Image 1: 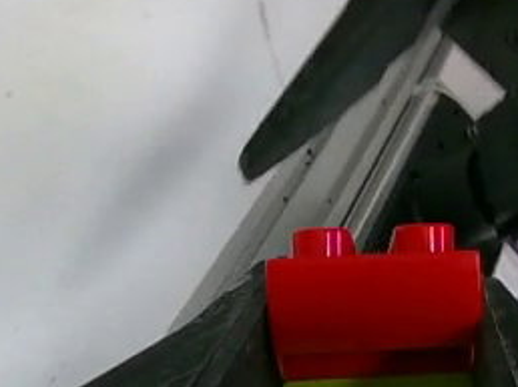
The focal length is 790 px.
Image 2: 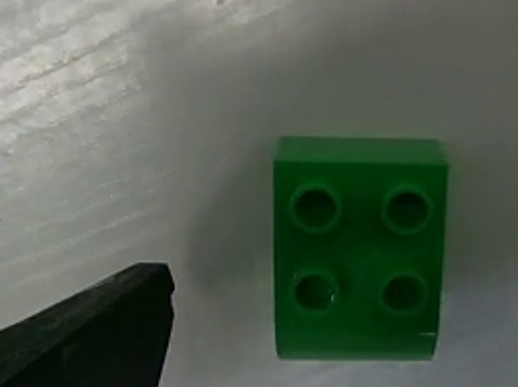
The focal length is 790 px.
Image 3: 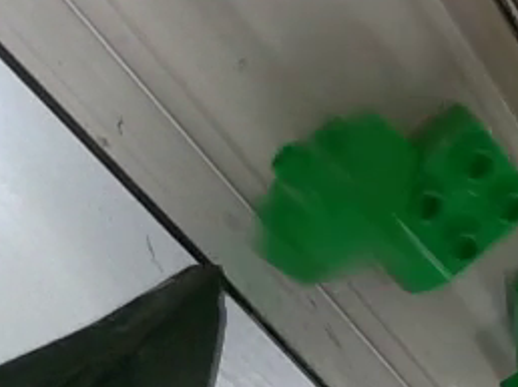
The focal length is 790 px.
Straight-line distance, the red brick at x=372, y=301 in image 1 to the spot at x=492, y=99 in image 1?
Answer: 56.8 cm or so.
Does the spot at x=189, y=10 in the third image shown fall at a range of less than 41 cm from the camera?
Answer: Yes
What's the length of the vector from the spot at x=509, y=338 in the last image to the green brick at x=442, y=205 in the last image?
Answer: Approximately 6.8 cm.
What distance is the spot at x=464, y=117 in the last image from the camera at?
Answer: 20.1 cm, roughly.
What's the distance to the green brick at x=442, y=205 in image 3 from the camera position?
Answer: Somewhere near 19.4 cm.
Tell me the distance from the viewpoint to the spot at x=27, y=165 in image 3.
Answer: I'd estimate 21.3 cm.
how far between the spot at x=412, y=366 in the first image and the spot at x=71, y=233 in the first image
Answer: Roughly 31.2 cm.
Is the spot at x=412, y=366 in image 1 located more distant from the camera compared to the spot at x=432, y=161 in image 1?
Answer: No
